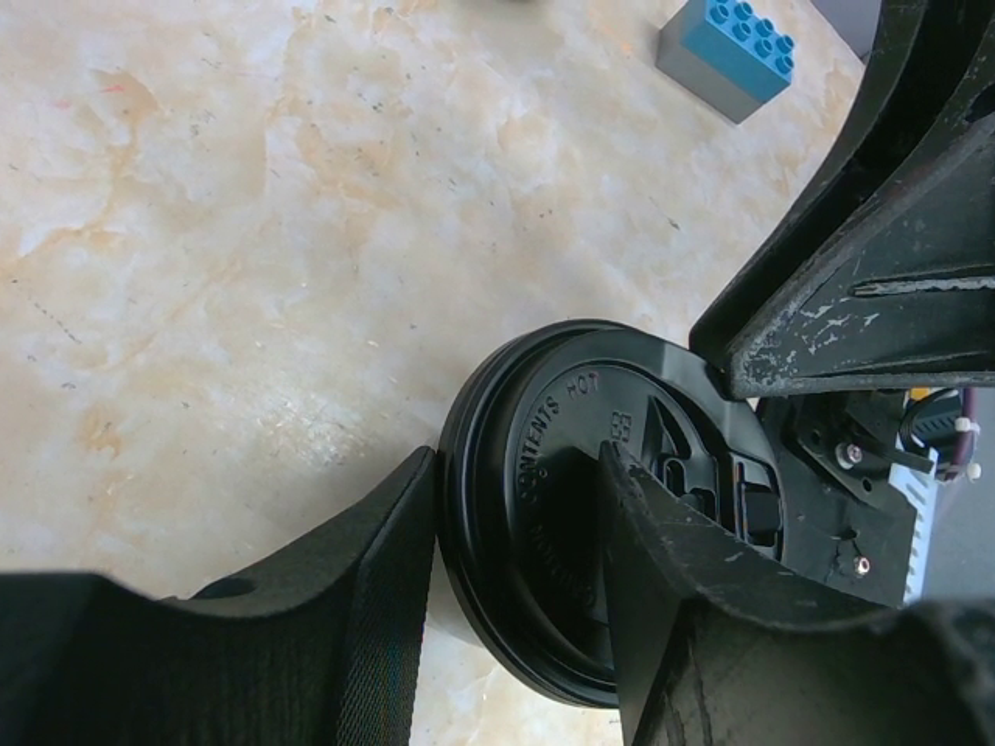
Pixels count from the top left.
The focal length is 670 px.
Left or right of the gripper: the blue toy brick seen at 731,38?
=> right
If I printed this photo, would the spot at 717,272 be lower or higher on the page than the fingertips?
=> higher
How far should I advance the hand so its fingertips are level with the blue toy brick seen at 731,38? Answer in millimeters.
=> 278 millimetres
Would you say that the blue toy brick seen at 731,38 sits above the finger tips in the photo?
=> yes
